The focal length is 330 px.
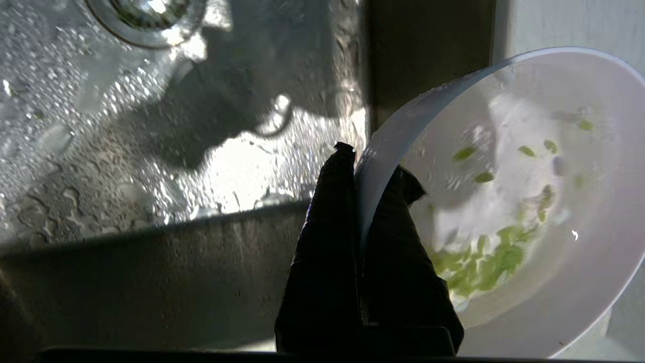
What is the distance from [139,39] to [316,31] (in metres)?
0.200

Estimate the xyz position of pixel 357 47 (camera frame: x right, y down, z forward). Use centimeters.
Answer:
(3.8, -17.0, 39.5)

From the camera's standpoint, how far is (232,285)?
447mm

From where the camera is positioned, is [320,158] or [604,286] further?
[320,158]

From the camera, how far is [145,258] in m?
0.422

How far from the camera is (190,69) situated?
0.376m

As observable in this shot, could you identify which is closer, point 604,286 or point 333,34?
point 604,286

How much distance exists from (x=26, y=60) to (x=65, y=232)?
195 millimetres

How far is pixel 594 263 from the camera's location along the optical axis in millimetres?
171

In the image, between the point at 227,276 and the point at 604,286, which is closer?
the point at 604,286

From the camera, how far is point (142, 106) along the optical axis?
1.235 ft

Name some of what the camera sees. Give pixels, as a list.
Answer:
- bowl (528, 201)

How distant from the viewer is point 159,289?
1.434 ft

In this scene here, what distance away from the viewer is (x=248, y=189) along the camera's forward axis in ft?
1.424

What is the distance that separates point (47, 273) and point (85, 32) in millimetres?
290

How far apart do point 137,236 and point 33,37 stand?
0.779 ft

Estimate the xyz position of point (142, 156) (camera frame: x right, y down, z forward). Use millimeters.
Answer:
(-221, -37, 390)

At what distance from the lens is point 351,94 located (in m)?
0.419
